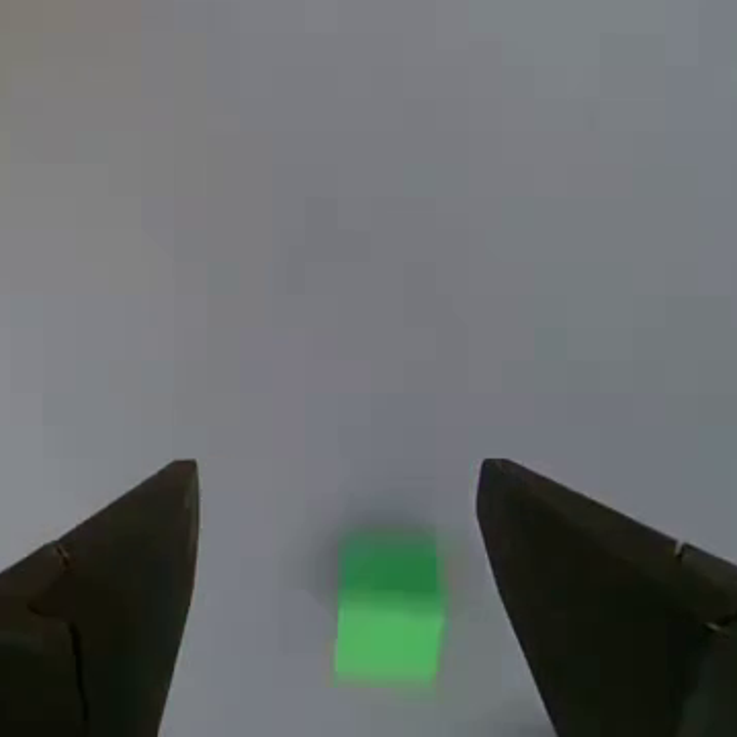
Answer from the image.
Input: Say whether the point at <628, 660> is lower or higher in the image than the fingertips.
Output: lower
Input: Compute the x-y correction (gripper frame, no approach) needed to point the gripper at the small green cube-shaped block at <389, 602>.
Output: right 0.9 inches, then down 2.9 inches
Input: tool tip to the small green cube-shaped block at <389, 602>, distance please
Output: 3.8 inches
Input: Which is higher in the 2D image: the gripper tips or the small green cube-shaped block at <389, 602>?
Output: the gripper tips
